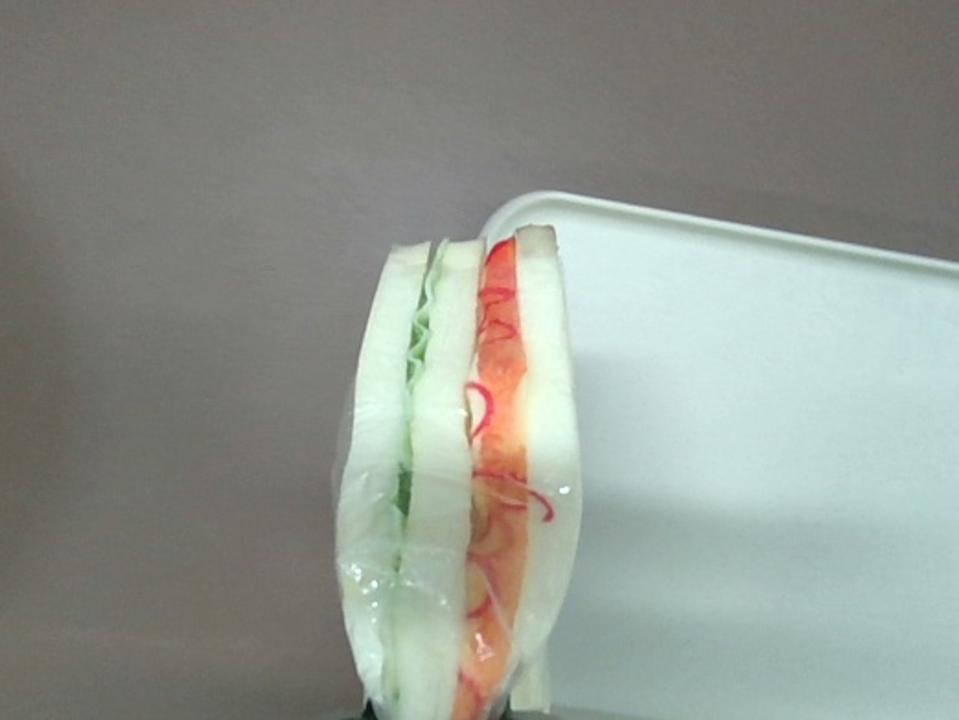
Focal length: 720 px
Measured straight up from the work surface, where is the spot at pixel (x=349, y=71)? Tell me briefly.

It's 0.000 m up.

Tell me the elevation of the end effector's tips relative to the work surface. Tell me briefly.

The tips are 0.190 m up.

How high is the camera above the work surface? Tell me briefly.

It's 0.345 m up.

